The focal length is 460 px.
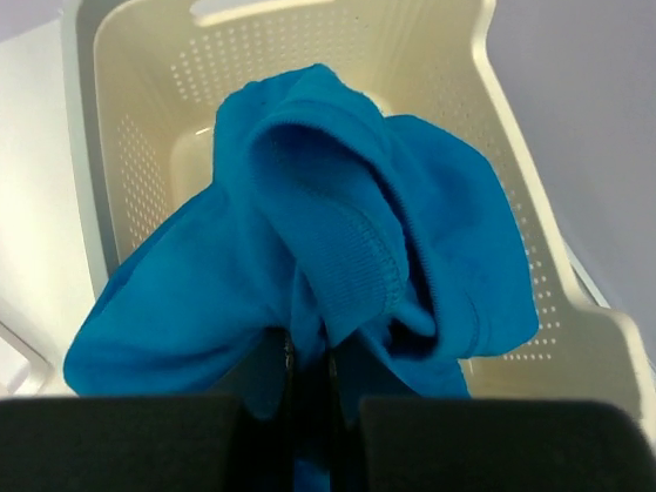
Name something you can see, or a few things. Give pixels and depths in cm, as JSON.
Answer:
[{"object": "blue garment", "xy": [337, 250], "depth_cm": 10.2}]

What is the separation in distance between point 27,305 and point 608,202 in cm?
54.3

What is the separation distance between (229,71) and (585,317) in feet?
1.08

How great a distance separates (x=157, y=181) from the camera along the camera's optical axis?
0.38 metres

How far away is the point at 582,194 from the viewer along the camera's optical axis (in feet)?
1.50

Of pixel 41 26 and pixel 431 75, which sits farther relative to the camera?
pixel 41 26

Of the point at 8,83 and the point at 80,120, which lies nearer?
the point at 80,120

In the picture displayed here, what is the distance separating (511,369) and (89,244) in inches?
11.89

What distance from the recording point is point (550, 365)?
30.9 cm

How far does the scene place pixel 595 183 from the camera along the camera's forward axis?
1.429 ft

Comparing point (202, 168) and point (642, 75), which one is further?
point (202, 168)

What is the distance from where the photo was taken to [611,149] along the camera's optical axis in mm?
402

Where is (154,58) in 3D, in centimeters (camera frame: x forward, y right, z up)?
(33.8, -12.9, 13.9)

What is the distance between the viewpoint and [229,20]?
34.5 cm

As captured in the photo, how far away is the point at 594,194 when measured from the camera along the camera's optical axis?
44.3 cm

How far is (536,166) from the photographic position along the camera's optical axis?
1.615ft

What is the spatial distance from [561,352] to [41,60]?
0.54 meters

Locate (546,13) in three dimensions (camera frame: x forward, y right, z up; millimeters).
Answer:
(394, 185, 197)
